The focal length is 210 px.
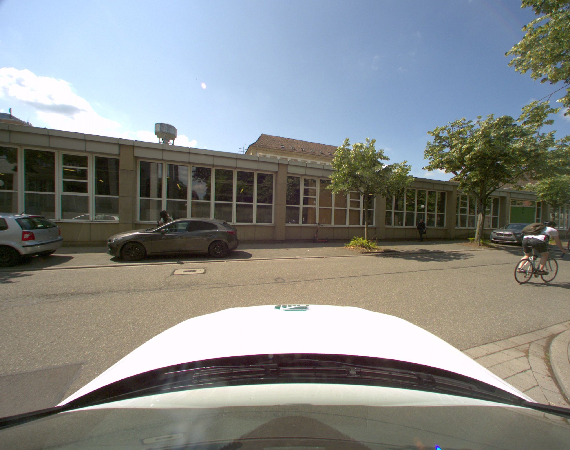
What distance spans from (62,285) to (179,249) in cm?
314

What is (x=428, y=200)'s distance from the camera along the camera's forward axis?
17.5m

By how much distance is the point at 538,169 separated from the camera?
11960mm

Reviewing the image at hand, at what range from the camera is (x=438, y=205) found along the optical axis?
1776cm

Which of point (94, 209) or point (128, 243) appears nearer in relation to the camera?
point (128, 243)

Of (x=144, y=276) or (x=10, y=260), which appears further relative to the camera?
(x=10, y=260)

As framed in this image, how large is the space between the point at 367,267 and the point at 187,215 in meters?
9.26

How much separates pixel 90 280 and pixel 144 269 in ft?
4.12

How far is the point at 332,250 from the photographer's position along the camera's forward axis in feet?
35.2

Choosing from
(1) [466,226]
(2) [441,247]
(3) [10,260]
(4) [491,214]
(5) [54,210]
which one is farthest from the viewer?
(4) [491,214]

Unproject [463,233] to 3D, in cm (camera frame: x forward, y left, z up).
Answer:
(1882, -1536, -89)

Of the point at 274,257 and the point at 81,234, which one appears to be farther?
the point at 81,234

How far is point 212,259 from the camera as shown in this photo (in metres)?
7.86

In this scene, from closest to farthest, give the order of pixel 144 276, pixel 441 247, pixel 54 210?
1. pixel 144 276
2. pixel 54 210
3. pixel 441 247

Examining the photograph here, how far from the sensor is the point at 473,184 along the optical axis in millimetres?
12385

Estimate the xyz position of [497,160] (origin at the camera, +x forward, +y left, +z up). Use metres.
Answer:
(11.96, -11.68, 3.52)

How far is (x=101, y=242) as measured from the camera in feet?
32.8

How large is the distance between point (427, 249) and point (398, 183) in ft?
15.1

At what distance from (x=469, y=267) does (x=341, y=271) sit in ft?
16.2

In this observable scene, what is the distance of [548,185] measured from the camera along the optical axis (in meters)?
17.4

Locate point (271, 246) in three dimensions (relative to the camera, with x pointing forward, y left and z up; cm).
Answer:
(1129, 95, -120)

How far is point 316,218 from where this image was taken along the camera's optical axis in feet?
45.9

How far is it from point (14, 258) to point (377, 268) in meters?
10.8
